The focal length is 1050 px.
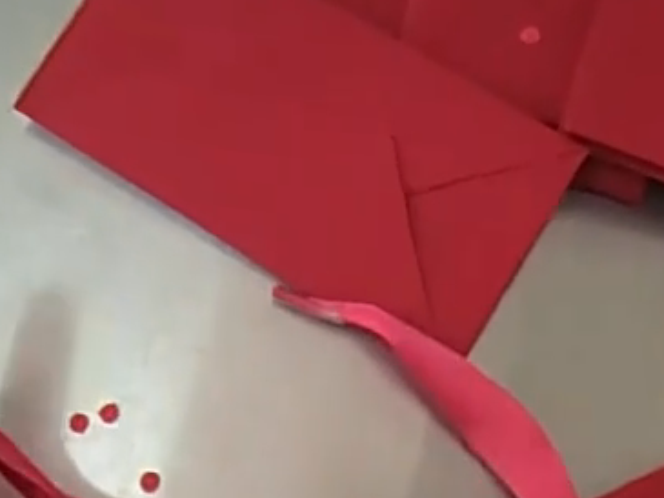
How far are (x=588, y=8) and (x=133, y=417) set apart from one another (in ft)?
0.693

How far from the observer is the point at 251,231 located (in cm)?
27.4

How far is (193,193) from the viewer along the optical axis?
275mm

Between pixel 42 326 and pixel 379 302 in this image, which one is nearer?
pixel 379 302

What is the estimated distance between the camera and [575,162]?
0.898 feet

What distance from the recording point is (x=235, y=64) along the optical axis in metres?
0.279

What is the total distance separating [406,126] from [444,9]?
0.118 feet

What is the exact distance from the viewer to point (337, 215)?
275mm

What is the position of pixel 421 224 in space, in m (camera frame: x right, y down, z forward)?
(0.023, -0.006, 0.275)

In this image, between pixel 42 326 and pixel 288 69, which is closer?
pixel 288 69

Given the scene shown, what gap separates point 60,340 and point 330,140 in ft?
0.417

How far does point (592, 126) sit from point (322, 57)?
0.241ft

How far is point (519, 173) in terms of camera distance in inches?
10.81

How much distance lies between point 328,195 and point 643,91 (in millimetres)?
88

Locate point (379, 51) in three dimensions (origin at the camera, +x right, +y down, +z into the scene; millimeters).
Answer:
(13, -53, 284)

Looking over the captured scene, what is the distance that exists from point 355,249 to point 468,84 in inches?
2.13

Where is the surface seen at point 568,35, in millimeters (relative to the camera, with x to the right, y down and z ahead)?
(64, -58, 284)

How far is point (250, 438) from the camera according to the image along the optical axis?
39.6cm

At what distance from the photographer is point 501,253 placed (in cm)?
27.4

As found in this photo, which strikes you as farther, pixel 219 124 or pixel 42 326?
pixel 42 326

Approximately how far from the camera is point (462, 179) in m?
0.276
